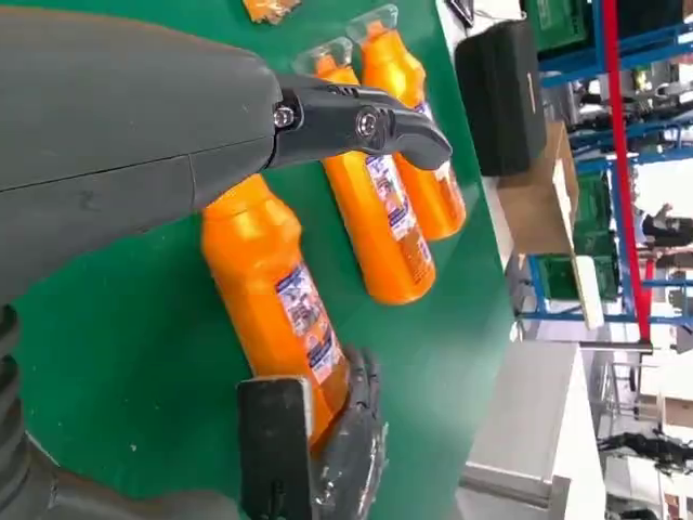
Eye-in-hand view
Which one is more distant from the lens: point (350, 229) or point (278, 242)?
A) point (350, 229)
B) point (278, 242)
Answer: A
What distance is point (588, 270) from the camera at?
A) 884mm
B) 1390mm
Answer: A
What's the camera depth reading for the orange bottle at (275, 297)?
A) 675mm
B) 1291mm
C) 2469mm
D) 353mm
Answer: D
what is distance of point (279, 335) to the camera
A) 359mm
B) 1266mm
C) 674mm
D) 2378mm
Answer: A
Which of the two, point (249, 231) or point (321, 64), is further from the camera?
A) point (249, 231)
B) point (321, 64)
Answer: B
